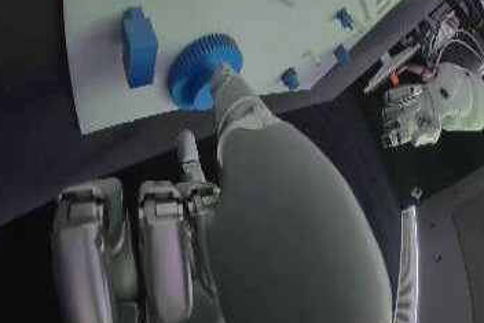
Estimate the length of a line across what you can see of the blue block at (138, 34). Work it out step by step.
Physical span ≈ 3.2 cm
Opposite edges: (136, 5), (142, 85)
Span in pixels = √((142 - 136)² + (85 - 5)²) = 80 px
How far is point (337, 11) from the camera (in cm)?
16.1
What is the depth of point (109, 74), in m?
0.088
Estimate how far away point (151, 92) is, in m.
0.127
